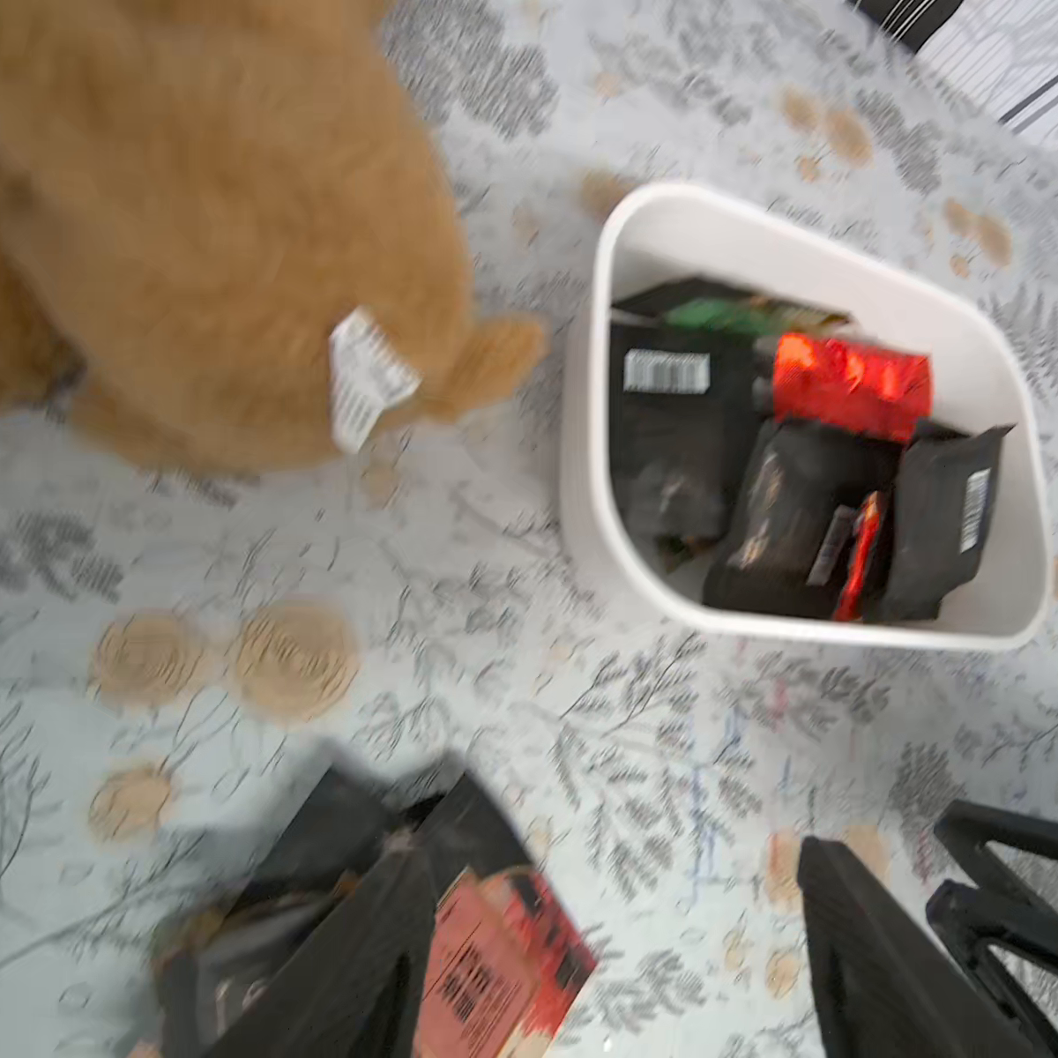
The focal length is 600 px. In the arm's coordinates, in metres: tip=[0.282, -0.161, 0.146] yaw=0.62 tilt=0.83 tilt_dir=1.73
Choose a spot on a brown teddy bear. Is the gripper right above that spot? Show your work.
Brown teddy bear: at (145, 185)
Where the gripper would land: (437, 775)
Gap right in the image ≈ -0.080 m
Gap up in the image ≈ 0.106 m
Image right, in the arm's axes = (cos(yaw), sin(yaw)) = (cos(0.62), sin(0.62)) = (0.814, 0.581)
Image up, in the arm's axes = (-sin(yaw), cos(yaw)) = (-0.581, 0.814)
Move = gap right × image right + gap up × image up = -0.080 × (0.814, 0.581) + 0.106 × (-0.581, 0.814) = (-0.127, 0.040) m
Target = tip + move = (0.282, -0.161) + (-0.127, 0.040) = (0.155, -0.121) m
Distance to move = √((-0.127)² + 0.040²) = 0.133 m
Lined up (within 0.02 m)? 0.133 ≥ 0.02, so no
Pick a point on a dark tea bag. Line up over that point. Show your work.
Dark tea bag: at (950, 468)
Where the gripper would land: (437, 775)
Gap right in the image ≈ 0.199 m
Gap up in the image ≈ 0.117 m
Image right, in the arm's axes = (cos(yaw), sin(yaw)) = (cos(0.62), sin(0.62)) = (0.814, 0.581)
Image up, in the arm's axes = (-sin(yaw), cos(yaw)) = (-0.581, 0.814)
Move = gap right × image right + gap up × image up = 0.199 × (0.814, 0.581) + 0.117 × (-0.581, 0.814) = (0.094, 0.211) m
Target = tip + move = (0.282, -0.161) + (0.094, 0.211) = (0.376, 0.050) m
Distance to move = √(0.094² + 0.211²) = 0.231 m
Lined up to begin with (within 0.02 m)? 0.231 ≥ 0.02, so no
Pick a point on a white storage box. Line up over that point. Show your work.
White storage box: at (680, 229)
Where the gripper would land: (437, 775)
Gap right in the image ≈ 0.072 m
Gap up in the image ≈ 0.198 m
Image right, in the arm's axes = (cos(yaw), sin(yaw)) = (cos(0.62), sin(0.62)) = (0.814, 0.581)
Image up, in the arm's axes = (-sin(yaw), cos(yaw)) = (-0.581, 0.814)
Move = gap right × image right + gap up × image up = 0.072 × (0.814, 0.581) + 0.198 × (-0.581, 0.814) = (-0.056, 0.203) m
Target = tip + move = (0.282, -0.161) + (-0.056, 0.203) = (0.226, 0.042) m
Distance to move = √((-0.056)² + 0.203²) = 0.211 m
Lined up to begin with (within 0.02 m)? 0.211 ≥ 0.02, so no
